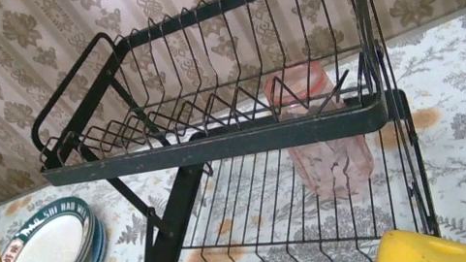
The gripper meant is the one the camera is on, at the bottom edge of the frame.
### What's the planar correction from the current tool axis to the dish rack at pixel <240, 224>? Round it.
0.07 meters right / 0.27 meters down.

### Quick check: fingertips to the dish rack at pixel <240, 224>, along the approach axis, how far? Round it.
About 0.31 meters.

